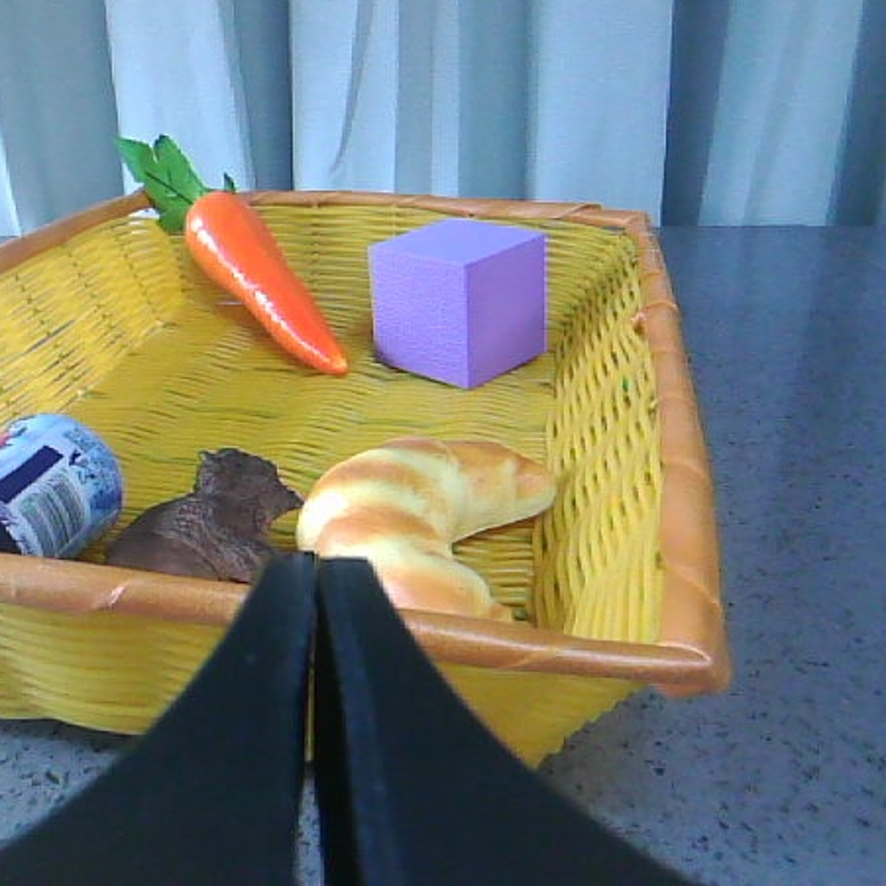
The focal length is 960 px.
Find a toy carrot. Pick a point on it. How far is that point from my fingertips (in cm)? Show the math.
Where the fingertips would meet: pixel (338, 656), depth ≈ 11.7 cm
Toy carrot: pixel (234, 248), depth ≈ 50.0 cm
Forward = object depth − fingertip depth = 50.0 − 11.7 = 38.3 cm
Right of the fingertips ≈ -4.4 cm
Down from the fingertips ≈ -10.6 cm
Total distance = √(forward² + right² + down²) = √(38.3² + (-4.4)² + (-10.6)²) = 40.0 cm
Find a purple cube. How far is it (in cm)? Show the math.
Position in the image: (458, 281)
Edges: (374, 303), (545, 303)
Span in pixels = 545 − 374 = 171 px
True span ≈ 8.1 cm
Distance = focal length × true span ÷ span in pixels = 960 × 8.1 ÷ 171 = 45.5 cm
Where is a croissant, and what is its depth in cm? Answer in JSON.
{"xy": [391, 507], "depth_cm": 28.7}
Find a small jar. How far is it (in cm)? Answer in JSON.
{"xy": [42, 492], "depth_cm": 28.5}
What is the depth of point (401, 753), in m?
0.071
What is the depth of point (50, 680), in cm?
22.8
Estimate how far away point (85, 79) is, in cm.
75.0
